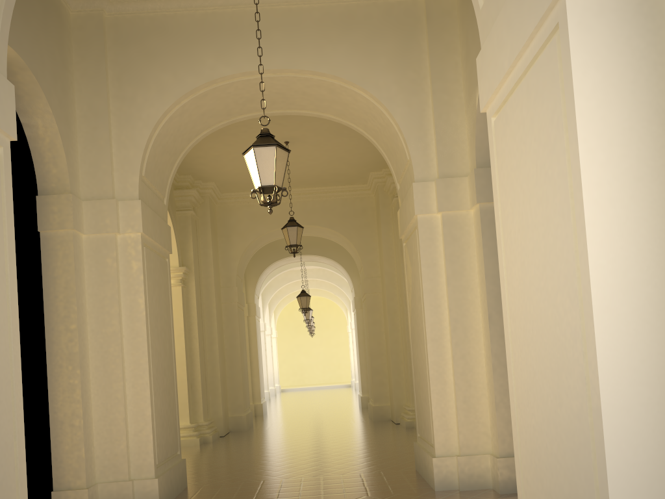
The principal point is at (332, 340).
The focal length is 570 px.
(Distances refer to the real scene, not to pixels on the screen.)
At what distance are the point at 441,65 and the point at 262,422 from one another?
41.6 feet

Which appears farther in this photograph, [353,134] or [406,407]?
[406,407]

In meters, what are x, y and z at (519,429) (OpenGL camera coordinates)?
(1.35, -0.64, -4.09)

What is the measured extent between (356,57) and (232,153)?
5.96 m

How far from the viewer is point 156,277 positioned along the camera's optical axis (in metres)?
7.96

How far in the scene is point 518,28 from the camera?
3.51m

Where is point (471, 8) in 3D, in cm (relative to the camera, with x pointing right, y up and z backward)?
(167, 398, -684)

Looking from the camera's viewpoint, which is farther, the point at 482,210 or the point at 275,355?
the point at 275,355

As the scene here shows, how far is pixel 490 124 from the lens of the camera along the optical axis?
14.0ft

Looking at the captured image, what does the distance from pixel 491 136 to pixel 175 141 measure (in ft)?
17.8

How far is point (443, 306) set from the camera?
7402 mm

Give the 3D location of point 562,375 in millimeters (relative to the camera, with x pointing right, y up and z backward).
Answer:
(1335, -206, -3298)

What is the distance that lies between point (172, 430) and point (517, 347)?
569 centimetres

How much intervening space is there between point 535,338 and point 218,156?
10.9 metres

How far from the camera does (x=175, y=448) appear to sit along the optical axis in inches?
328

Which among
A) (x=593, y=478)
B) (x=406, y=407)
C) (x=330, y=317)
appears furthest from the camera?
(x=330, y=317)

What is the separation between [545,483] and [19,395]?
3.72 m

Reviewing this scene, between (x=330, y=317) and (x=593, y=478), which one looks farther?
(x=330, y=317)

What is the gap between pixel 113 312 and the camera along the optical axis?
284 inches

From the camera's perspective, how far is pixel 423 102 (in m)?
7.50

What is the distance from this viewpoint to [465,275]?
7.32 meters

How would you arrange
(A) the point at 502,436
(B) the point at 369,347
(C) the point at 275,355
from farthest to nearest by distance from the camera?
(C) the point at 275,355 > (B) the point at 369,347 > (A) the point at 502,436

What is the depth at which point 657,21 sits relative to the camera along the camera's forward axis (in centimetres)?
295
